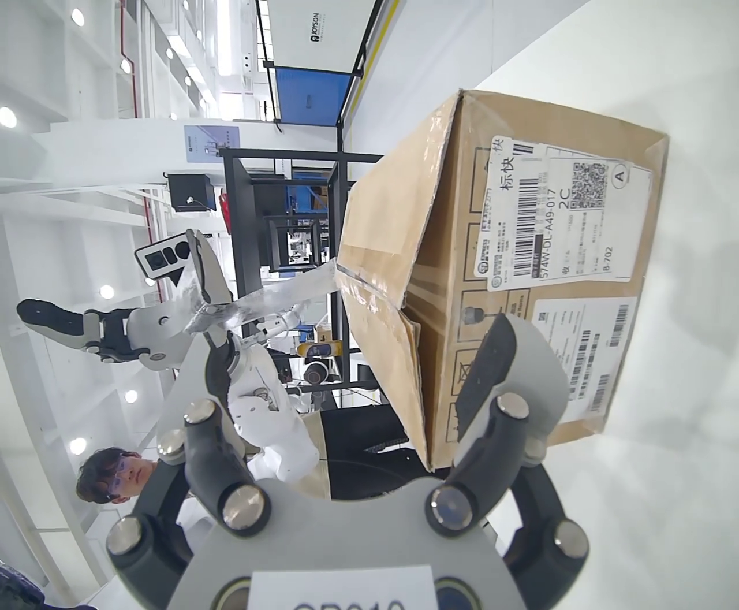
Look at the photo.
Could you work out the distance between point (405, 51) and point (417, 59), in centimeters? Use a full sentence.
The distance of point (405, 51) from point (417, 59) is about 25.9 cm.
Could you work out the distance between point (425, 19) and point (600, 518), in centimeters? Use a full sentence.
The distance of point (425, 19) from point (600, 518) is about 250.5 cm.
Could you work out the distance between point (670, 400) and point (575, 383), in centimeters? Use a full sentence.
The distance of point (670, 400) from point (575, 383) is about 6.2 cm.
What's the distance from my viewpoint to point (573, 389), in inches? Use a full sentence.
In this image, the depth of point (573, 389) is roughly 8.0 in.
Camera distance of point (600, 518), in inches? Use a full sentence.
The z-distance from the camera to point (600, 518) is 9.5 in.
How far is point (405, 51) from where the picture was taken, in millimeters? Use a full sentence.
The distance from the camera to point (405, 51) is 1934 mm.
